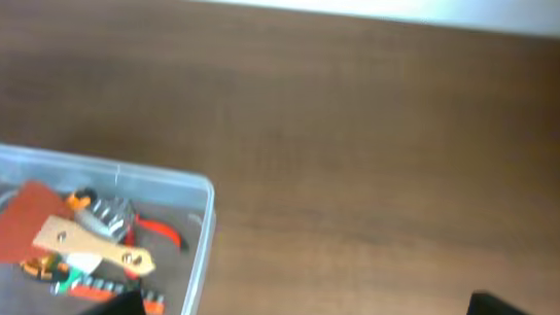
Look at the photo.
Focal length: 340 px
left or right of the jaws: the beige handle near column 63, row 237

Left, that's it.

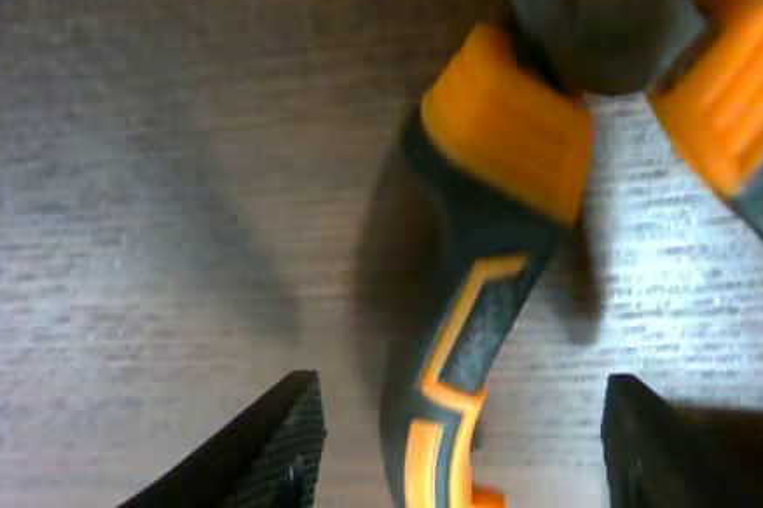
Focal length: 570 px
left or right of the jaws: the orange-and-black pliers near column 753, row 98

Right, that's it.

